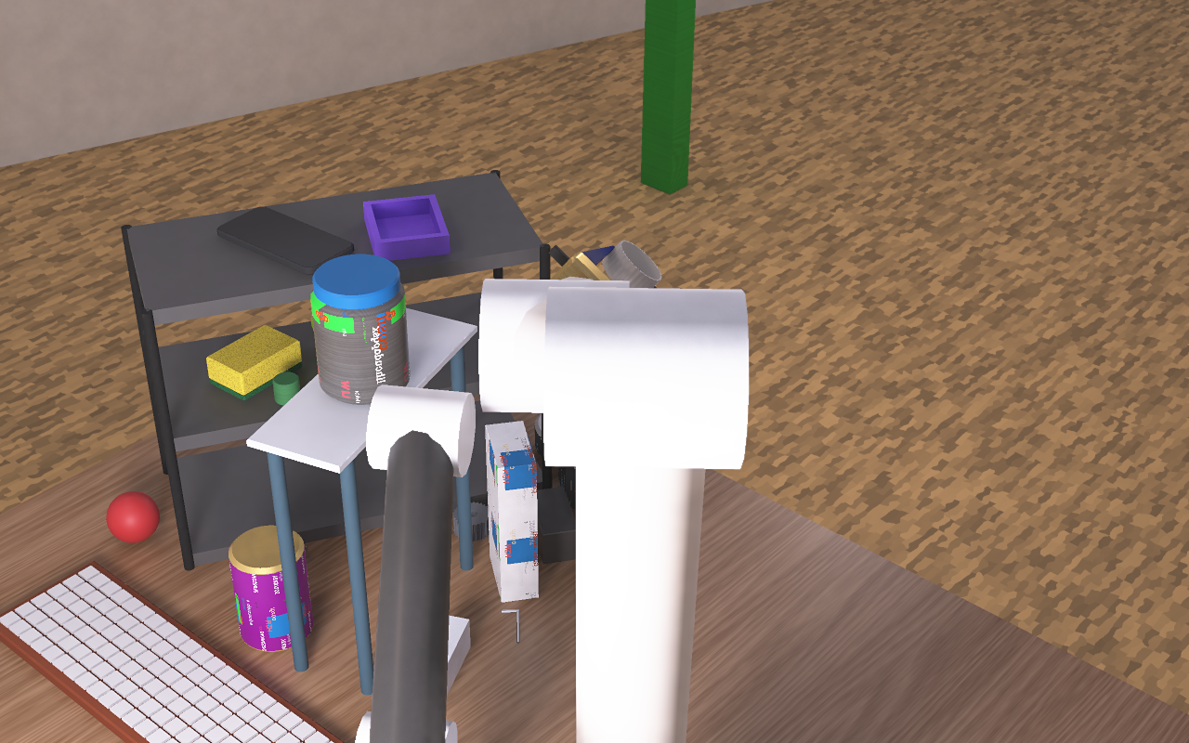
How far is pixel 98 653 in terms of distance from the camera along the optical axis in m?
1.614

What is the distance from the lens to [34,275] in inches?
143.78

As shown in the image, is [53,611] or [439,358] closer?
[439,358]

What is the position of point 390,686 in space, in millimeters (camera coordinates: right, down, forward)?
(-137, 211, 1091)

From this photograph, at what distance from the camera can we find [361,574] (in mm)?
1509

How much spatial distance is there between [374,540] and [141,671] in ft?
0.985

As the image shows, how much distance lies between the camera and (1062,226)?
12.742ft

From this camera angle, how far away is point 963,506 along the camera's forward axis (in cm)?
298.1

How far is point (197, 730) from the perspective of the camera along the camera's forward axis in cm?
153.0

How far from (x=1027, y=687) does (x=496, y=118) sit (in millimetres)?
3010

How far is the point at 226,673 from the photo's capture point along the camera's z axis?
62.61 inches

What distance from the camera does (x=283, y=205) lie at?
175.4cm

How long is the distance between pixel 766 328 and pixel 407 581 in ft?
7.907

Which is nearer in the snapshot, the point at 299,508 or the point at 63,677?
the point at 63,677

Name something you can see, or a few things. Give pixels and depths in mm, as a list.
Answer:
- keyboard (145,668): 1600 mm
- tray (406,228): 1708 mm

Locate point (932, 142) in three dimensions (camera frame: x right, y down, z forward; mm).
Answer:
(884, -599, 4261)

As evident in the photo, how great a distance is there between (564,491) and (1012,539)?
1.364 m

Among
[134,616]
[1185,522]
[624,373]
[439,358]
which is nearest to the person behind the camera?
[624,373]
